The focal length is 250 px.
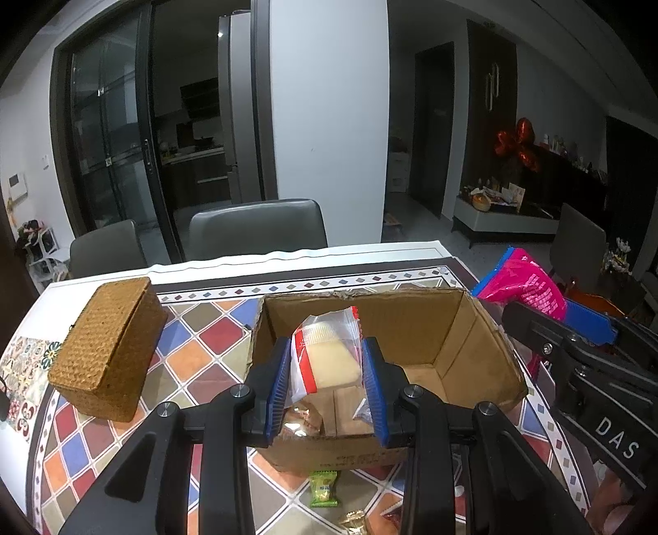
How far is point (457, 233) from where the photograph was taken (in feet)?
7.679

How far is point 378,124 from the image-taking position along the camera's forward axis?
43.53 inches

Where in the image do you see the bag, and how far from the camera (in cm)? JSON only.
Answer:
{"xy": [531, 284], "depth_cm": 10.1}

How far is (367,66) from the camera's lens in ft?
2.978

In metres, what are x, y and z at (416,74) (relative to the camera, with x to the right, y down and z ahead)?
(1.172, -2.656, 2.316)

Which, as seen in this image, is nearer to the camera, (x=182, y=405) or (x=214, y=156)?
(x=182, y=405)

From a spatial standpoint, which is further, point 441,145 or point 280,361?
point 441,145

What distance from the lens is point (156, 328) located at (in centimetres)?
38.5

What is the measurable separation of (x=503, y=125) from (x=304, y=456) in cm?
282.5

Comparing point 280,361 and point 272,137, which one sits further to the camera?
point 272,137

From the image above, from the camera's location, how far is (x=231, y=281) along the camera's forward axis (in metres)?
0.533

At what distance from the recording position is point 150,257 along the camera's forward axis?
1420 mm

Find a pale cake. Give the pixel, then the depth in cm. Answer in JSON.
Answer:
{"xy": [329, 358], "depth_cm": 11.3}

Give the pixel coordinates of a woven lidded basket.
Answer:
(107,346)

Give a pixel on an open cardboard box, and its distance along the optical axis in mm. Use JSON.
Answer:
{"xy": [473, 325], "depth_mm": 245}

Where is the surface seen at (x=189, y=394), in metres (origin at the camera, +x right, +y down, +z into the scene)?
(-0.201, 0.170, 0.307)

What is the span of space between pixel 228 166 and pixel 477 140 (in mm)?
2171

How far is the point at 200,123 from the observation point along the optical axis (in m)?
2.680

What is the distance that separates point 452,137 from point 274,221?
241.7 centimetres

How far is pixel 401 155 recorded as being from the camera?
3.047 m

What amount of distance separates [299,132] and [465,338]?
1.189 meters
